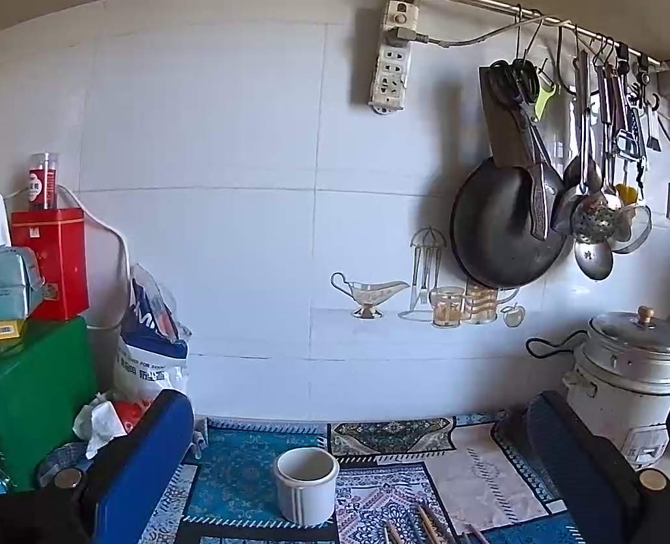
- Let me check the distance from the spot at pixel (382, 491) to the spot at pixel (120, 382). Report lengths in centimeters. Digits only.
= 47.1
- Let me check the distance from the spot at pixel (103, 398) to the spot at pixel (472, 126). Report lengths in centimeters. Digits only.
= 81.6
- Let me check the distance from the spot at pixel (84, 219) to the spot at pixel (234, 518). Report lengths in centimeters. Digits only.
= 56.8
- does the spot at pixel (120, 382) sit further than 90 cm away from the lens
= No
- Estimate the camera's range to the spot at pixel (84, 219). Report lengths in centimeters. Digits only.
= 62.7
